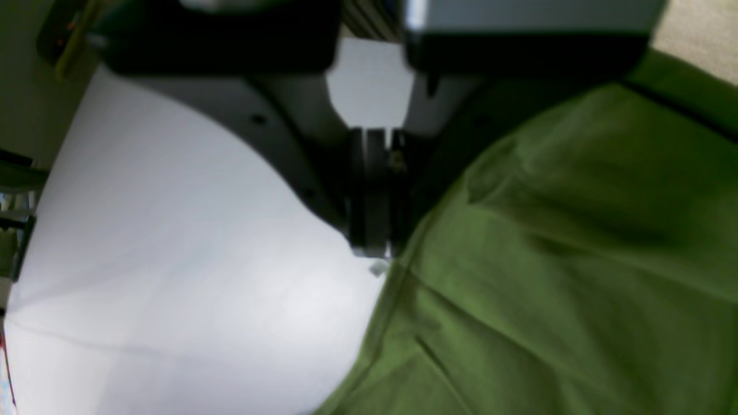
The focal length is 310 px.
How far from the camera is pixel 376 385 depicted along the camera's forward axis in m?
0.16

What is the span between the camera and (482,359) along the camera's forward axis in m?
0.14

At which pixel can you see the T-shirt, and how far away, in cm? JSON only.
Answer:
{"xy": [548, 260], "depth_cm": 13.1}

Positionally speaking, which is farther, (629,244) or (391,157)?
(629,244)

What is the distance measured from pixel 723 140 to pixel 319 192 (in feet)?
0.48

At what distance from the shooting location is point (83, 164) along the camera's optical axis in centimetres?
52.7

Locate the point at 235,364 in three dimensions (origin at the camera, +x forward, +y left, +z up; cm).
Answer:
(21.6, 9.4, -10.9)

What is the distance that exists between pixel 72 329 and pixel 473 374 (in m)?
0.50

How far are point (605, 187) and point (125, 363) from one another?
0.40 meters

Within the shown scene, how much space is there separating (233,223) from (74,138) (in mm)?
600

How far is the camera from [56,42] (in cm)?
133.3

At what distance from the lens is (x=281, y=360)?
0.20 metres

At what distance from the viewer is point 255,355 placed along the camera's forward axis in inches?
8.22

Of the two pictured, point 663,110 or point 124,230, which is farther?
point 124,230

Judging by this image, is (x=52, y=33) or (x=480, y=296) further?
(x=52, y=33)

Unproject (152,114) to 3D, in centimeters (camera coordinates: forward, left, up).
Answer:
(41.1, 28.6, 12.3)

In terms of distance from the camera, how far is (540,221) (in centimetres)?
13.6

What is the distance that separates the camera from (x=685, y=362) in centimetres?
10.1
